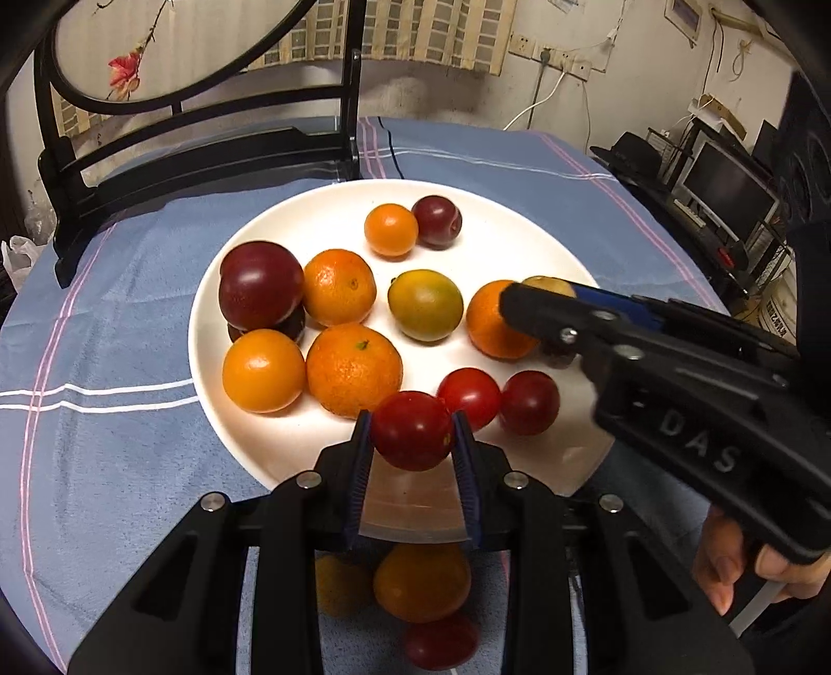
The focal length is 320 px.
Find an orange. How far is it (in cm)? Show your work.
Position in the image: (353, 366)
Edges: (314, 396), (388, 339)
Apparent span = √((388 − 314)² + (396 − 339)²) = 93 px
Physical span ≈ 4.0 cm
Distance = focal length × physical span / apparent span = 320 × 4.0 / 93 = 13.8 cm
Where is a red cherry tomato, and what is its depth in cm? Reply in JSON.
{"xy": [468, 390], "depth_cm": 13.6}
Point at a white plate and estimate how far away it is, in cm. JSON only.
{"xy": [497, 244], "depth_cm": 23.9}
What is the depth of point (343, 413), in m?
0.133
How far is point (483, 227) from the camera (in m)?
0.242
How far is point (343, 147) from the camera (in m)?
0.263
